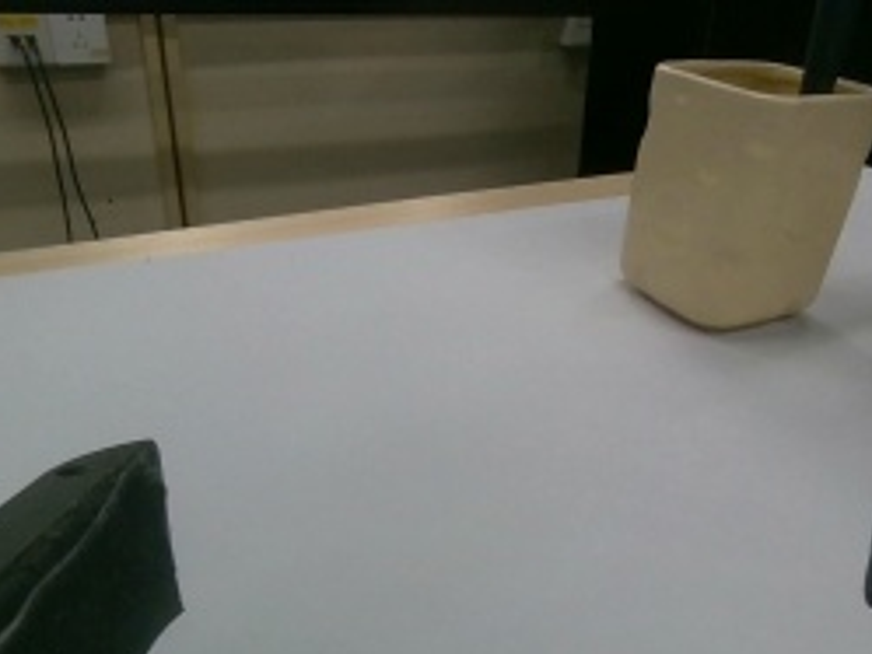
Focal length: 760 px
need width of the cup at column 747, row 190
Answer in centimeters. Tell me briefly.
Width-wise, the cup at column 747, row 190 comes in at 9.7 centimeters.
